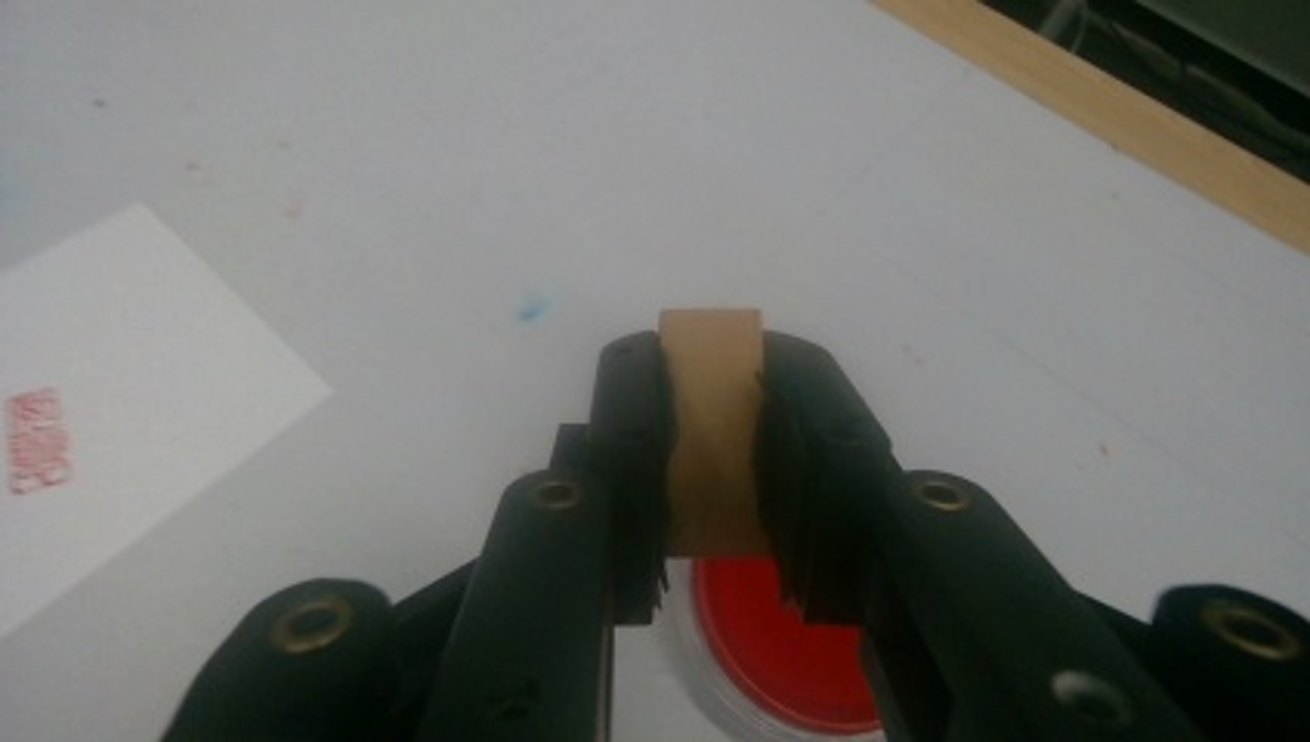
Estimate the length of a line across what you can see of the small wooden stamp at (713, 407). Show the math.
Physical size ≈ 3.5 cm
Edge pixels: (711, 309), (718, 553)
Size in the image = √((718 - 711)² + (553 - 309)²) = 244 px
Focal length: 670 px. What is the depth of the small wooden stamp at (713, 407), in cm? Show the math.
Depth = focal length × physical size / size in the image = 670 × 3.5 / 244 = 9.6 cm
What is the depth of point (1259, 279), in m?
0.290
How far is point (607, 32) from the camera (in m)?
0.315
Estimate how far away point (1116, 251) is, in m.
0.286
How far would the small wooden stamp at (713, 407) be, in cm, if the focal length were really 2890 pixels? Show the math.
Depth = focal length × physical size / size in the image = 2890 × 3.5 / 244 = 41.5 cm
